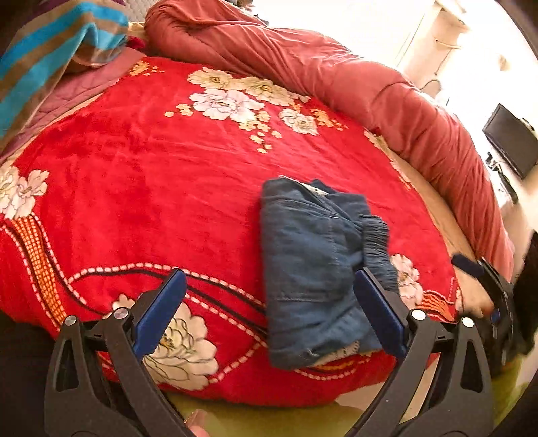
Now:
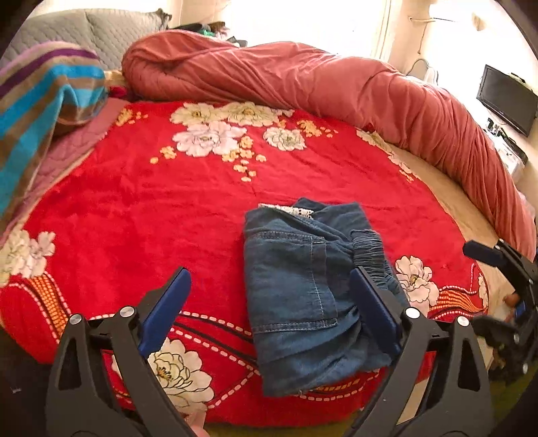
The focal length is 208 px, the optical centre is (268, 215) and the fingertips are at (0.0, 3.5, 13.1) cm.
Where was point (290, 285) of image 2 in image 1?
[311, 254]
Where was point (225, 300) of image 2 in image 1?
[237, 264]
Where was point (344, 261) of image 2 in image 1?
[356, 237]
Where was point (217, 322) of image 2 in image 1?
[227, 287]
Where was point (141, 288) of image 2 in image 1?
[145, 241]
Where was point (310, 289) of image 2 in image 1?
[330, 259]
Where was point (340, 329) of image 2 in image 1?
[350, 305]
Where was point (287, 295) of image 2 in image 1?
[307, 264]
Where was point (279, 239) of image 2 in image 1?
[299, 208]
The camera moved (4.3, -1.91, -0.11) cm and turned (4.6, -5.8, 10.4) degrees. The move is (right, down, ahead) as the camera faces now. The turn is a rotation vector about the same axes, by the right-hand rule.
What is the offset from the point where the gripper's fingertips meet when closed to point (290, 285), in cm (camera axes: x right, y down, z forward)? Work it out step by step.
Same point in image 1: (311, 254)
Lens distortion: small
Corrected for the turn = (311, 254) rotated by (-4.6, 5.8, -10.4) degrees = (343, 262)
Parallax in x = 343 − 290 = 53 px
Pixels from centre = 343 − 268 = 75 px
Depth = (focal length × move right − pixels from centre × move ahead) / parallax = (208 × 4.3 − 75 × (-0.11)) / 53 = (894.4 − (-8.25)) / 53 = 902.65 / 53 = 17.0 cm
Right of the camera ≈ 1.9 cm
Down from the camera ≈ 6.0 cm
Offset = (right, down, depth) − fingertips = (1.9, 6.0, 17.0) − (0.0, 3.5, 13.1) = (1.9, 2.5, 3.9) cm
Between the fingers? no
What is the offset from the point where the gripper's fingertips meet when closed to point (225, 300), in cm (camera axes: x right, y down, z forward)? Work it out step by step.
Same point in image 1: (237, 264)
Lens distortion: small
Corrected for the turn = (237, 264) rotated by (-4.6, 5.8, -10.4) degrees = (269, 284)
Parallax in x = 269 − 225 = 44 px
Pixels from centre = 269 − 268 = 1 px
Depth = (focal length × move right − pixels from centre × move ahead) / parallax = (208 × 4.3 − 1 × (-0.11)) / 44 = (894.4 − (-0.11)) / 44 = 894.51 / 44 = 20.3 cm
Right of the camera ≈ -4.6 cm
Down from the camera ≈ 8.9 cm
Offset = (right, down, depth) − fingertips = (-4.6, 8.9, 20.3) − (0.0, 3.5, 13.1) = (-4.6, 5.4, 7.2) cm
Between the fingers? no
